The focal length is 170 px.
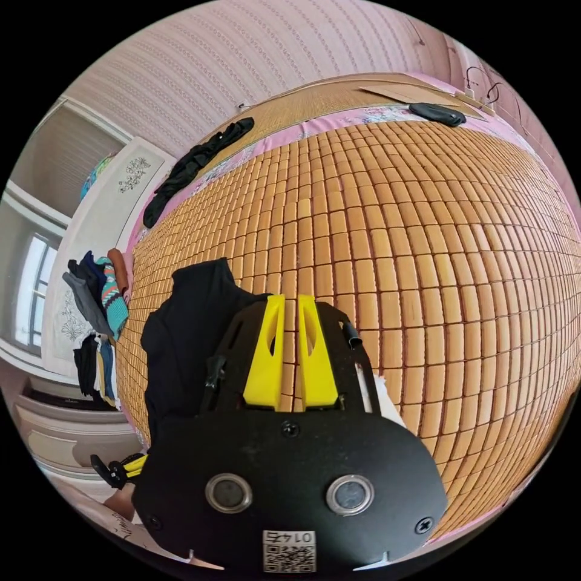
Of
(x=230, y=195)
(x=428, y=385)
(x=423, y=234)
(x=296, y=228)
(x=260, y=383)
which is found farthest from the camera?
(x=230, y=195)

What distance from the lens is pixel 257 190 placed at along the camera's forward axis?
0.265 m

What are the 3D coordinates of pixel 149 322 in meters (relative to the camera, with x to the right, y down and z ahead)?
(-0.293, 0.053, 0.276)

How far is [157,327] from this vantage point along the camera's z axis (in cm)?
26.9

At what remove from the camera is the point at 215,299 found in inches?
9.02

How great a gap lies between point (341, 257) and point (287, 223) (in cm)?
9.4

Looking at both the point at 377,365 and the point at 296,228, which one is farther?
the point at 296,228

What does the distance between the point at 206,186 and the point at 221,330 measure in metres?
0.437

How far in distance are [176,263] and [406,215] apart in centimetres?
43.4

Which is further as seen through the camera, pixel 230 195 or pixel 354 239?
pixel 230 195

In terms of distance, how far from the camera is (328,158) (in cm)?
21.9

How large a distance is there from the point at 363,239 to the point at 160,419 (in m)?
0.446

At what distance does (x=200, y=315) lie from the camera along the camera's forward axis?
9.40 inches

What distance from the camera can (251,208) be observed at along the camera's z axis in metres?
0.255

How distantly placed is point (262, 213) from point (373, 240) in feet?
0.546

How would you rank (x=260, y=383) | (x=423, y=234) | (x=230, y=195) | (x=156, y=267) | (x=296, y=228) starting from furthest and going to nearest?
(x=156, y=267)
(x=230, y=195)
(x=296, y=228)
(x=423, y=234)
(x=260, y=383)

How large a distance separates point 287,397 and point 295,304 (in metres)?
0.102

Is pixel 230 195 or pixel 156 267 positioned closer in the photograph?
pixel 230 195

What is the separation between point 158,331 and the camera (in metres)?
0.265

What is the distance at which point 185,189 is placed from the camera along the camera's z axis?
48.5 centimetres

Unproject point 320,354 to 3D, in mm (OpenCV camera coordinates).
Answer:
(13, 27, 74)

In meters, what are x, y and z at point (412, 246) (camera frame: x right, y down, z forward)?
(0.122, -0.050, 0.142)

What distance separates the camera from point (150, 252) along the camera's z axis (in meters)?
0.455
